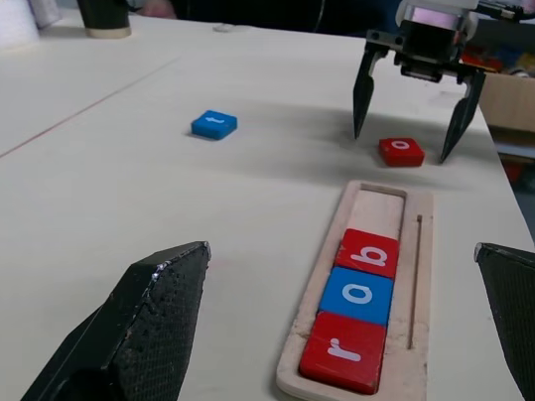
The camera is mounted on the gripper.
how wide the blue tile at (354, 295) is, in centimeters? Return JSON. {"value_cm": 3.2}
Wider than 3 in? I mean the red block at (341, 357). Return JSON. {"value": false}
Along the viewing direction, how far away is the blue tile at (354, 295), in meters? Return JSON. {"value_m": 0.189}
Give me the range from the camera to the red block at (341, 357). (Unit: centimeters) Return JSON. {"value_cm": 16.0}
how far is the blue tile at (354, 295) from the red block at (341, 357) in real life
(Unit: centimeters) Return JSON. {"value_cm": 3.6}
